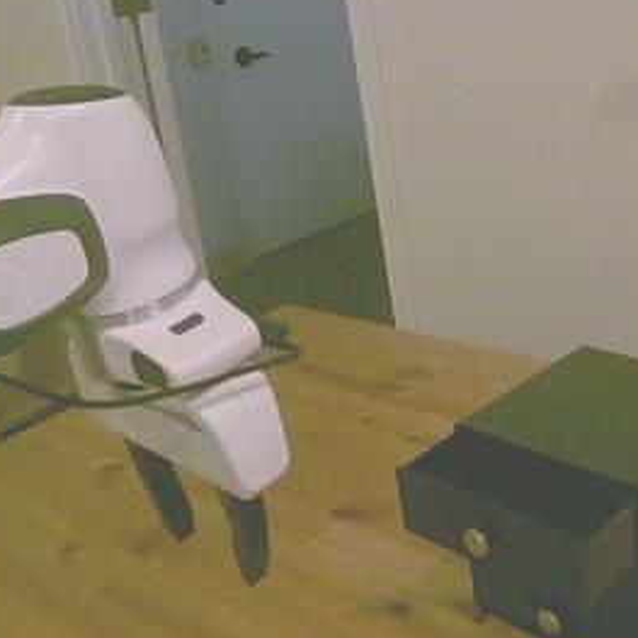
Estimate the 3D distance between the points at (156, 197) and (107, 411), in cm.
19.3
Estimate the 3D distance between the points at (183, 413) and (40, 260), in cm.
14.4
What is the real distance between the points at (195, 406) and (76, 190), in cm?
13.9
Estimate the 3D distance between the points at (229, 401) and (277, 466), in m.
0.054
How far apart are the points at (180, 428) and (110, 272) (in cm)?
11.8
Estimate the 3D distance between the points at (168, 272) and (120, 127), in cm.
9.3
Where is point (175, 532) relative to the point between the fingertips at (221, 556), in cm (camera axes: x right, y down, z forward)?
-3.7, -1.1, 1.7
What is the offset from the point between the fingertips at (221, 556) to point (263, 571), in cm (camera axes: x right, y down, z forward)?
3.5, -0.3, -3.3
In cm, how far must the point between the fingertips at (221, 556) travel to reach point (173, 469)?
7.1
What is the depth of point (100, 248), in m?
0.528
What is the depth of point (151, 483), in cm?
68.4
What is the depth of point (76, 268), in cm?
51.6
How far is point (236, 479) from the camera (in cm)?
56.3
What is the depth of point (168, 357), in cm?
54.7
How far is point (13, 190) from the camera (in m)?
0.505
